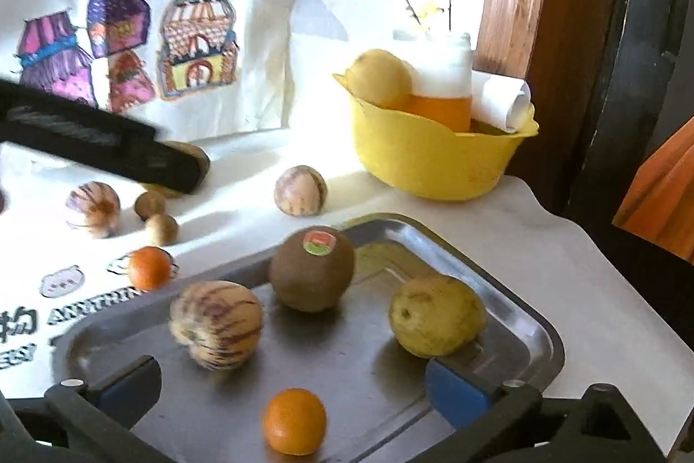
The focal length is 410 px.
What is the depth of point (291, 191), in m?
0.348
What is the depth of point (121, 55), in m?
0.320
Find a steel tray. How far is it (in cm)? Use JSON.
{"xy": [531, 322], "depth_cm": 25.9}
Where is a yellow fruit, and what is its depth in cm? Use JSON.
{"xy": [437, 316], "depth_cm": 22.3}
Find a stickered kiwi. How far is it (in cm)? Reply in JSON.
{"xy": [312, 275], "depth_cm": 25.4}
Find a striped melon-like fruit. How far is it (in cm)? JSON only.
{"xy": [216, 325], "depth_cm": 21.4}
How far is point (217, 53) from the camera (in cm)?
36.4
